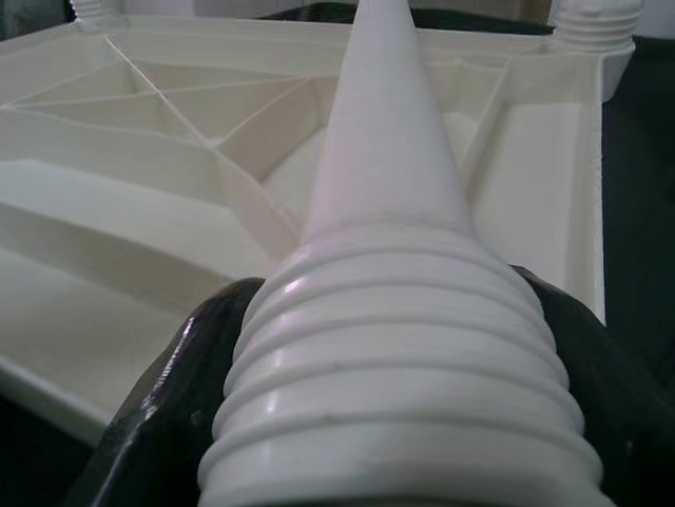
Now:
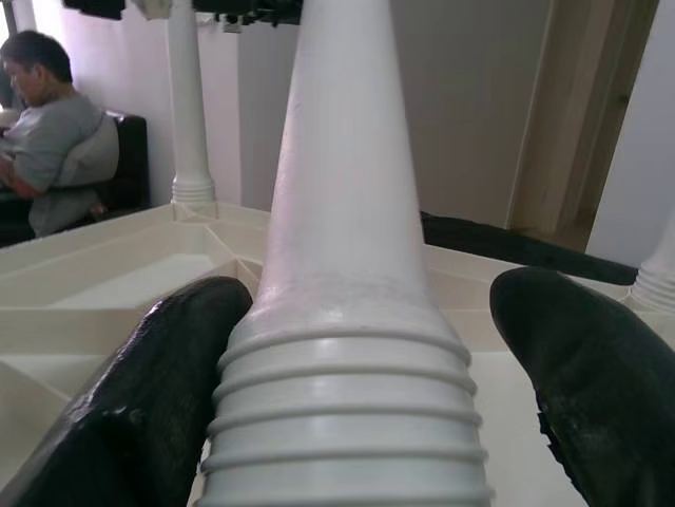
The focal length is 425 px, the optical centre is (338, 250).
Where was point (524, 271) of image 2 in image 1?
on the gripper
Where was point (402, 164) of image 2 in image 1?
moved
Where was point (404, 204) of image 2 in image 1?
moved
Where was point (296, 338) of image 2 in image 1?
moved
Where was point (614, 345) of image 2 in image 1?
on the gripper
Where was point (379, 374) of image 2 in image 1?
moved
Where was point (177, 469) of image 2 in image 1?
on the gripper
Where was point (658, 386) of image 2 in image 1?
on the gripper
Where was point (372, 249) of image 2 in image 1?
moved
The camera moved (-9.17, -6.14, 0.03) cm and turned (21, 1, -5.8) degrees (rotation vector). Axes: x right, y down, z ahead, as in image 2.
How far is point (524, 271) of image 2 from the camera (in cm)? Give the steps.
Same point in image 1: it moves with the camera, so can't triangulate
Depth by eye ≈ 9.1 cm
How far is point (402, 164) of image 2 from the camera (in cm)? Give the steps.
Same point in image 1: it moved, so can't triangulate
Depth by eye ≈ 9.2 cm
